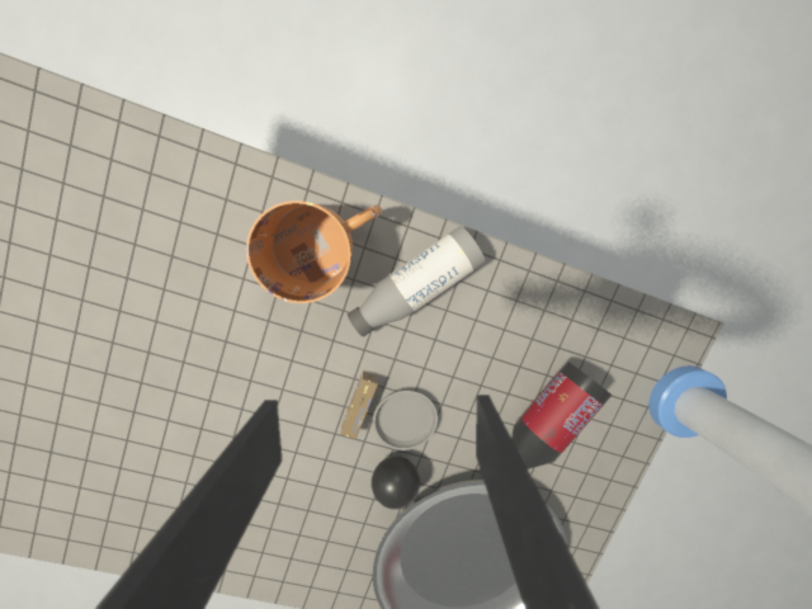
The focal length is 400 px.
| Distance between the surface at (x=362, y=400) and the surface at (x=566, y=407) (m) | 0.22 |
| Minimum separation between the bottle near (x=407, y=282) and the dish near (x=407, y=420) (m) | 0.08 |
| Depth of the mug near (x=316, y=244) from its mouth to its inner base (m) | 0.09 |
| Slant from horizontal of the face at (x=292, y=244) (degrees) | 0 |
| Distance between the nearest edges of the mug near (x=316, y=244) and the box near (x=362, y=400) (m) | 0.11 |
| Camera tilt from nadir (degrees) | 14 |
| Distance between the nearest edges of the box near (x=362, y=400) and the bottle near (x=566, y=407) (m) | 0.17 |
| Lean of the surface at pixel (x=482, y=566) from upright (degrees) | 90 |
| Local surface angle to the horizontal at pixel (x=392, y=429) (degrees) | 1 |
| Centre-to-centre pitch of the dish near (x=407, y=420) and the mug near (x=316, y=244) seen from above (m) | 0.22 |
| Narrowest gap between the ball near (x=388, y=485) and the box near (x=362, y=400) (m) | 0.04 |
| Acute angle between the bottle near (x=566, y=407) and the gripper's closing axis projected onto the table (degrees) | 52 |
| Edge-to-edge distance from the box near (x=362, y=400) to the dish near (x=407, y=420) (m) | 0.01 |
